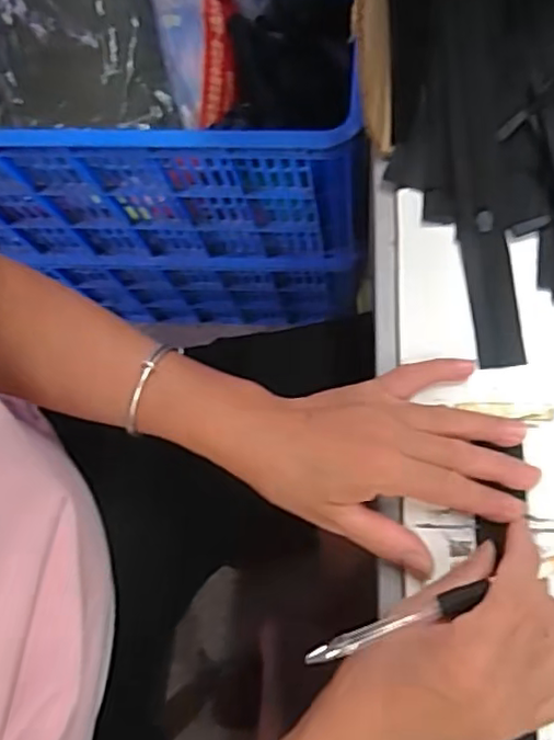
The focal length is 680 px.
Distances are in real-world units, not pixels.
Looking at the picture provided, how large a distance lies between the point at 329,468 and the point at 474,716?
0.137 metres

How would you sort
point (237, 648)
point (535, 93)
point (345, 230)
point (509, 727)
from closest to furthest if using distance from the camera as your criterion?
point (509, 727) < point (535, 93) < point (345, 230) < point (237, 648)

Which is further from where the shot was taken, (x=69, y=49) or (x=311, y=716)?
(x=69, y=49)

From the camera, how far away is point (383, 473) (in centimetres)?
37.3

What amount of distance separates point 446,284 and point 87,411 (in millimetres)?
248

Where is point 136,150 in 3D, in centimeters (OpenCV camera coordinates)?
(-13.6, -21.8, 66.8)

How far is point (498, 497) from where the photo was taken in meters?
0.381

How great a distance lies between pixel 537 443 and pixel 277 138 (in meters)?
0.387

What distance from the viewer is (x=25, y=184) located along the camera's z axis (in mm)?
773

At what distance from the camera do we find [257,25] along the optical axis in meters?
0.887

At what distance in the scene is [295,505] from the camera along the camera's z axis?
15.61 inches

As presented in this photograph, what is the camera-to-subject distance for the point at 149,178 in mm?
754

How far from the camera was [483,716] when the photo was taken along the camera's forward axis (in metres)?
0.323

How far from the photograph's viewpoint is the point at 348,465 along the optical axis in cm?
37.7

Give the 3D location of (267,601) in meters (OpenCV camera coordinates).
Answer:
(-0.008, 0.356, 1.094)

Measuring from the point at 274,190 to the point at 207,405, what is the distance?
395 mm

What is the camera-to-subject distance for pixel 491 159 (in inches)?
16.90

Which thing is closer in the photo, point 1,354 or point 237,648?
point 1,354

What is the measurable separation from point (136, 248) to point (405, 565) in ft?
2.193

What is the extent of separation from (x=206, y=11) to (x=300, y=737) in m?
0.857

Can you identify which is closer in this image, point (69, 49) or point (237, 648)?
point (69, 49)

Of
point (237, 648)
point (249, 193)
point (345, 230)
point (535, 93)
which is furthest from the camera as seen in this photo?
point (237, 648)

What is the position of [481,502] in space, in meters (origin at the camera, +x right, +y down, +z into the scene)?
(0.116, 0.073, 0.377)
